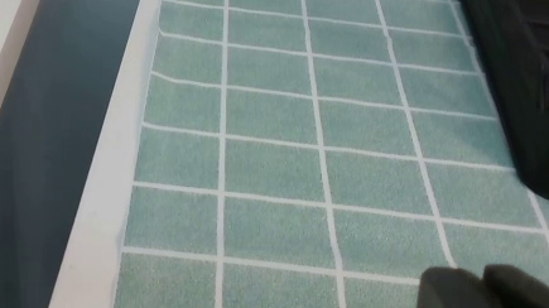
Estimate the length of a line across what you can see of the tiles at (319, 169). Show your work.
Physical span ≈ 19.7 cm
Edge pixels: (137, 157), (522, 184)
Apparent span = √((522 − 137)² + (184 − 157)²) = 386 px
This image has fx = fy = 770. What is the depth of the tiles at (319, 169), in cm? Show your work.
Distance from the camera = focal length × physical span / apparent span = 770 × 19.7 / 386 = 39.3 cm
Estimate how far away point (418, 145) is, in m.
0.41
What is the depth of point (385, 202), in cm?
37.6
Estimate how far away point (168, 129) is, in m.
0.40
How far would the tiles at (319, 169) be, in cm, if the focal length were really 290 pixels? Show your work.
Distance from the camera = focal length × physical span / apparent span = 290 × 19.7 / 386 = 14.8 cm
